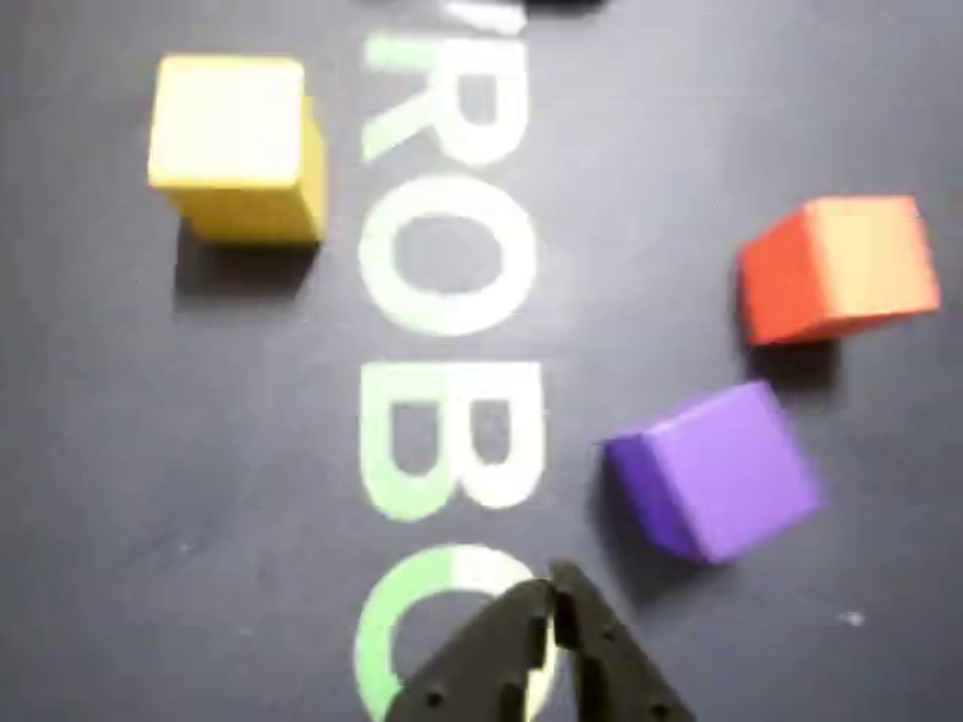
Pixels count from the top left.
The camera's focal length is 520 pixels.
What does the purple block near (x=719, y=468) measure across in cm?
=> 3.6
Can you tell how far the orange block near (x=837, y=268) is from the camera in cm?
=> 10.5
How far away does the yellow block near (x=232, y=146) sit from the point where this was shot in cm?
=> 8.6
